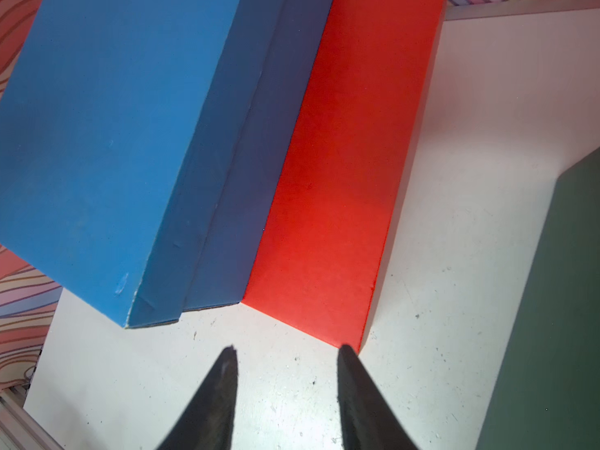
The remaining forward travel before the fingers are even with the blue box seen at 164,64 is 14.4 cm.
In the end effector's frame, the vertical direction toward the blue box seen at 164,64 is up.
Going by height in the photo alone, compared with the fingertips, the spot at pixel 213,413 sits lower.
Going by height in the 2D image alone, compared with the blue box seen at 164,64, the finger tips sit lower.
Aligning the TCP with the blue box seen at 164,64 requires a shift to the left.
